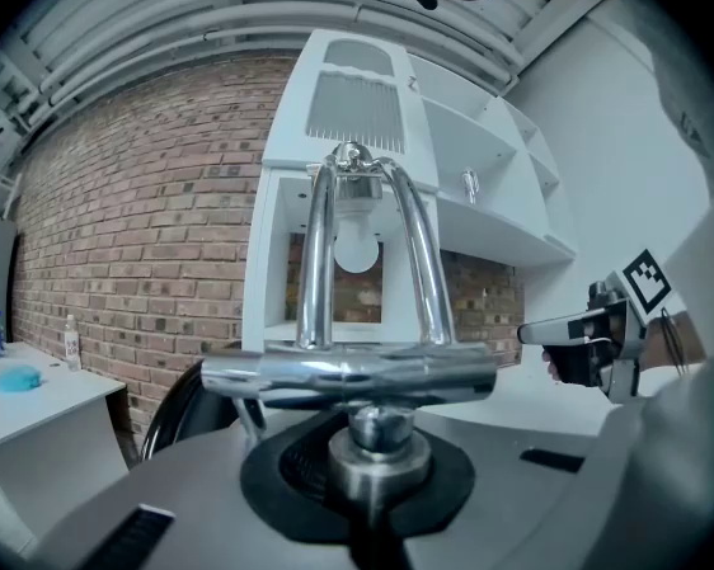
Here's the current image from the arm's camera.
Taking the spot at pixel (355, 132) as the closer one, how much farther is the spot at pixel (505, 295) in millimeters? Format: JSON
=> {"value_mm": 458}
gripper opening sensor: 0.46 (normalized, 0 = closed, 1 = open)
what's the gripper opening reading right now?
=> the gripper opening reads 0.46 on the normalized scale.
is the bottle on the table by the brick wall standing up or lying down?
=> standing up
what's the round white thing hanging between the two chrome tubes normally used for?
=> giving light
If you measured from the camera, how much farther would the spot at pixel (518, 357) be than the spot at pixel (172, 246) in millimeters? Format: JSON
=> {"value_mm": 285}
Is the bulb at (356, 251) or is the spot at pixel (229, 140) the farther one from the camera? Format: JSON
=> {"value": "spot at pixel (229, 140)"}
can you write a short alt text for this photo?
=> a shiny chrome fixture holding a white bulb stands in front of a white cabinet and a brick wall.
